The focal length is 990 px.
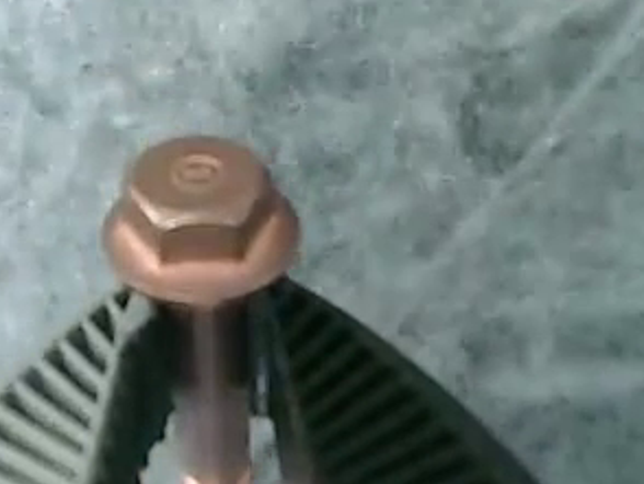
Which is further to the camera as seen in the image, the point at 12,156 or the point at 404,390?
the point at 12,156

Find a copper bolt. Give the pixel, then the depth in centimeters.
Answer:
(204, 231), 11.0 centimeters

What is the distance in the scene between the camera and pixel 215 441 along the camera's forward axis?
5.18 inches

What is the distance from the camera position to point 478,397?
159mm

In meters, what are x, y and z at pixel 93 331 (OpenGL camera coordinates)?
(-0.027, -0.011, -0.116)

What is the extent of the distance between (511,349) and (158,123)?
6.7cm

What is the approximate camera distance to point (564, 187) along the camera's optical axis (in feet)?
0.526

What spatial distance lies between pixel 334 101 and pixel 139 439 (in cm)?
7.1

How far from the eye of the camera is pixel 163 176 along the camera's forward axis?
11.4 centimetres

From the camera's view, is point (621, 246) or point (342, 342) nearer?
point (342, 342)

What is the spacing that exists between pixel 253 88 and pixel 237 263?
5.6cm

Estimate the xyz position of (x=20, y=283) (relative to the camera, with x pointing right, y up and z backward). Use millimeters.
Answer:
(-49, -7, -158)

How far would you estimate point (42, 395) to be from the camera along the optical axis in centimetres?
10.7

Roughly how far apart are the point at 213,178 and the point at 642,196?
0.258ft

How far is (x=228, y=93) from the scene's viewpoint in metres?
0.161

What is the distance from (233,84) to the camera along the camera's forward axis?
161mm

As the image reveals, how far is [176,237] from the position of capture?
0.362 feet

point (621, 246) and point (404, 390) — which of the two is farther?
point (621, 246)
